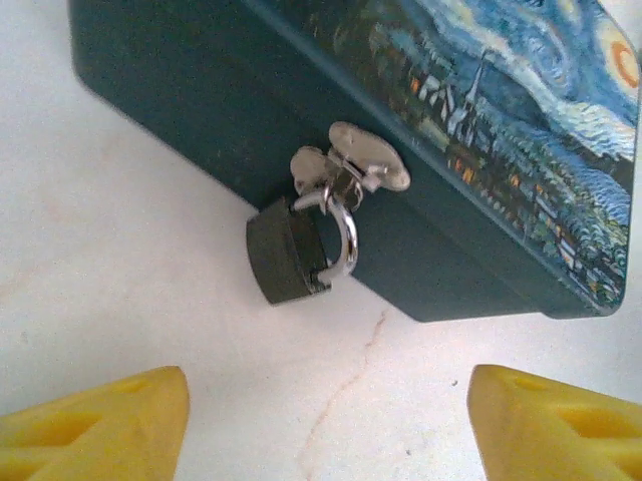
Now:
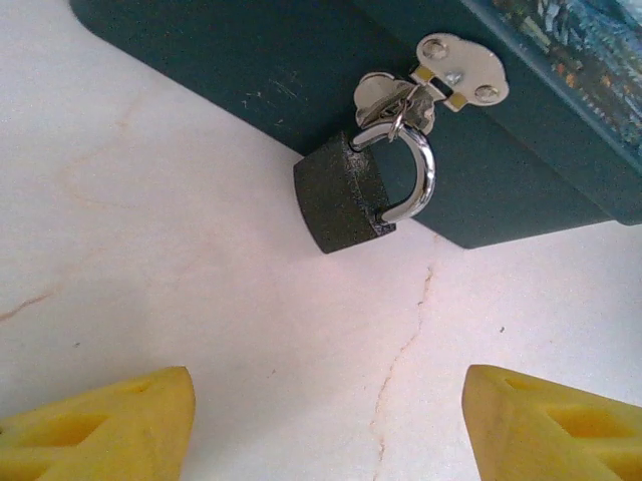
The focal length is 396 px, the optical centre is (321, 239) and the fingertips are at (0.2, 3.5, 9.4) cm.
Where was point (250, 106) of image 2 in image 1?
[212, 162]
